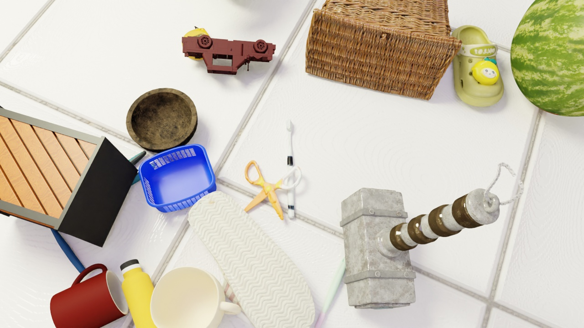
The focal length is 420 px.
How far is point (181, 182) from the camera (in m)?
0.677
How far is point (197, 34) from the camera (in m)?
0.816
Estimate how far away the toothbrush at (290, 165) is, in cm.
74.1
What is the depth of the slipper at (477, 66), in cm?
80.1
